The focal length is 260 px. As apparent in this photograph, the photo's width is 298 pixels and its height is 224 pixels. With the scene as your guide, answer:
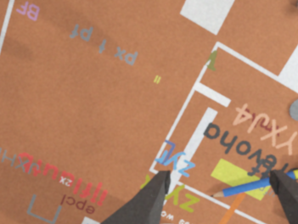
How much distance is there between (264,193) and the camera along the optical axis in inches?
9.32

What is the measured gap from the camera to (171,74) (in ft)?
0.76

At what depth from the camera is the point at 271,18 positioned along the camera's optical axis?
8.14 inches

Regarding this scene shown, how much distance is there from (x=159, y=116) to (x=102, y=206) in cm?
11.5

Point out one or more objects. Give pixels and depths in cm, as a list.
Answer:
- pen [254, 185]: 22.9 cm

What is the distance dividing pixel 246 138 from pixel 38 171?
0.21 meters

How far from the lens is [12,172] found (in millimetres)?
282

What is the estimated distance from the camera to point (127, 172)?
0.851 ft

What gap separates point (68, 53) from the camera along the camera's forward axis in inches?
9.67

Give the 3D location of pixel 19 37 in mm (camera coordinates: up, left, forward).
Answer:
(60, 104, 251)

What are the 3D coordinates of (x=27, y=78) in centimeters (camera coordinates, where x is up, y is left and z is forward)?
(2.7, 10.3, 25.7)

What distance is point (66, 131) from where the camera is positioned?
10.31 inches

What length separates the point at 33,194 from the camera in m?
0.28
